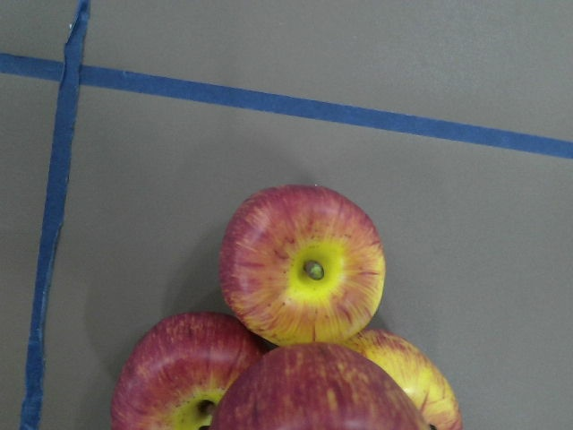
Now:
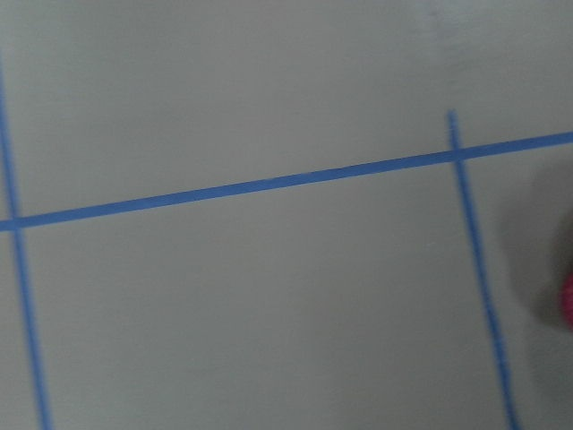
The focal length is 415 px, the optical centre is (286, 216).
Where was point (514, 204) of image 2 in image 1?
[146, 182]
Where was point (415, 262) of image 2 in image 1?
out of view
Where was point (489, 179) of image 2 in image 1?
[117, 128]
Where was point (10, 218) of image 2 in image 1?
out of view
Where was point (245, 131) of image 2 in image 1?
out of view
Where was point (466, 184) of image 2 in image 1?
[76, 126]
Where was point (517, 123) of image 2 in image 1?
[192, 48]
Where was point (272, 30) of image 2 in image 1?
out of view
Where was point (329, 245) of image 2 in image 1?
out of view
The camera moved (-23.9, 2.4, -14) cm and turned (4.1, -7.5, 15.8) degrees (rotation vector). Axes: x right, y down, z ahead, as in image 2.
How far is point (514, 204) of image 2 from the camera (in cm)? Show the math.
Same point in image 1: (146, 182)
Lens distortion: small
Corrected for the turn = (146, 182) rotated by (-4.1, 7.5, -15.8) degrees = (204, 243)
Parallax in x = 204 - 514 = -310 px
Pixels from centre = 204 - 286 = -82 px
Depth = (focal length · move right - pixels from centre · move ahead) / parallax = (415 · (-23.9) - (-82) · (-14)) / (-310) = (-9918.5 - 1148) / (-310) = -11066.5 / (-310) = 35.7 cm
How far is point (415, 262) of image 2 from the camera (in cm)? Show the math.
Same point in image 1: out of view, so can't triangulate
Depth ≈ 36.0 cm
